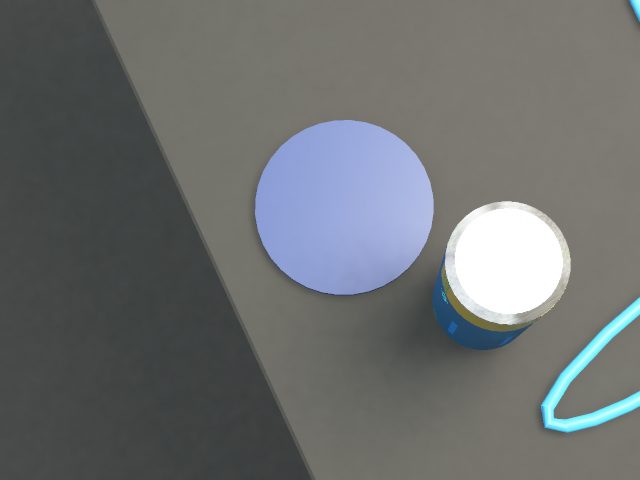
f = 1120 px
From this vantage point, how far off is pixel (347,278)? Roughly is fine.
Maybe 24 in.

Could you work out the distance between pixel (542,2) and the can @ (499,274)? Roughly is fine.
The distance is about 9 in.

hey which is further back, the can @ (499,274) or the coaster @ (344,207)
The coaster is farther.

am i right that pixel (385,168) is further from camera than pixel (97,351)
No.

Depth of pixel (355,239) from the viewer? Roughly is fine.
Looks like 24 in.

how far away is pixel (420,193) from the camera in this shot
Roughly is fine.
That's 24 in.

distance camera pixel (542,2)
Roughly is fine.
It's roughly 25 in from the lens.

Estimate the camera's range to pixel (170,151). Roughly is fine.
Roughly 25 in.

